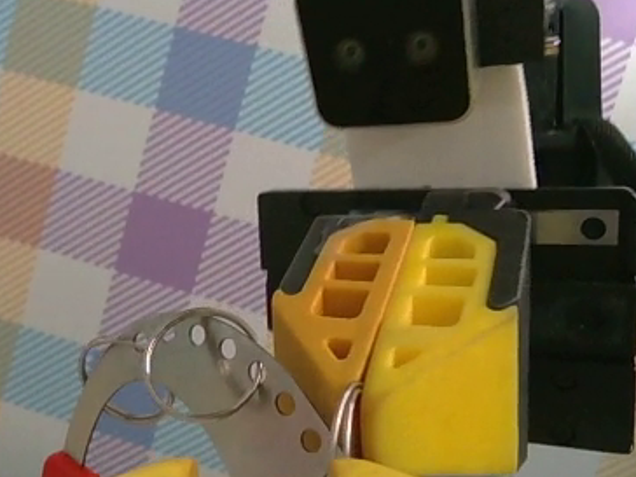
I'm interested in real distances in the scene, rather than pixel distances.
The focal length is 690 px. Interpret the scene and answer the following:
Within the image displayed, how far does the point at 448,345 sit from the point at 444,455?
20mm

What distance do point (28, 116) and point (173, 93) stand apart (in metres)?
0.162

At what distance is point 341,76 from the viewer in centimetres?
17.9

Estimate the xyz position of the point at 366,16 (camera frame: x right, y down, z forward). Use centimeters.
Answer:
(1.2, -5.4, 17.0)

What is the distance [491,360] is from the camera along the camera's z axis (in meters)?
0.128

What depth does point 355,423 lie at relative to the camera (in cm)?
12.0

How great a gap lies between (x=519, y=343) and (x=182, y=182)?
1.992 feet

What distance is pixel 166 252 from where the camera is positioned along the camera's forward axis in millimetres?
714

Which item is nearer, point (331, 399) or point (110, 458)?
point (331, 399)

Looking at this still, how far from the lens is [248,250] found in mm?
711

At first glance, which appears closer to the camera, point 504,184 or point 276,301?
point 276,301

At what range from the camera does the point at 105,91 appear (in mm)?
707

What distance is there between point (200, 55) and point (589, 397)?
59.9 centimetres

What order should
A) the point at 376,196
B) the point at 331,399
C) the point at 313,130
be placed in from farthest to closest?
the point at 313,130
the point at 376,196
the point at 331,399

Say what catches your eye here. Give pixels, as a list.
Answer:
- keyring (350, 420)

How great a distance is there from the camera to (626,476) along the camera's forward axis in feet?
2.314

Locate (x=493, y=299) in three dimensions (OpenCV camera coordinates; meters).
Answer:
(0.034, 0.012, 0.137)

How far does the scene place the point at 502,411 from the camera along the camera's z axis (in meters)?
0.130
